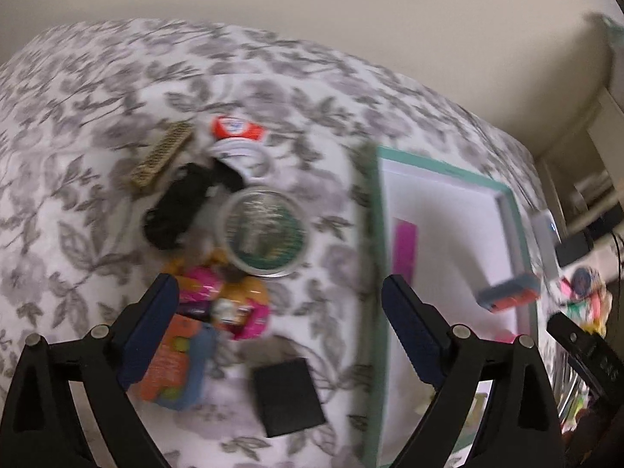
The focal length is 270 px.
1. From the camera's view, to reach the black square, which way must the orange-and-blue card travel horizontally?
right
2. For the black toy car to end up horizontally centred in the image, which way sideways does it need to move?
right
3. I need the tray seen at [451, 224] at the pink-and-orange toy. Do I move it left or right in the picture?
left
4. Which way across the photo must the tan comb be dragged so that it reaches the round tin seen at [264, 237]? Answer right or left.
right
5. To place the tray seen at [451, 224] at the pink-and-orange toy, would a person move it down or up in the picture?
down
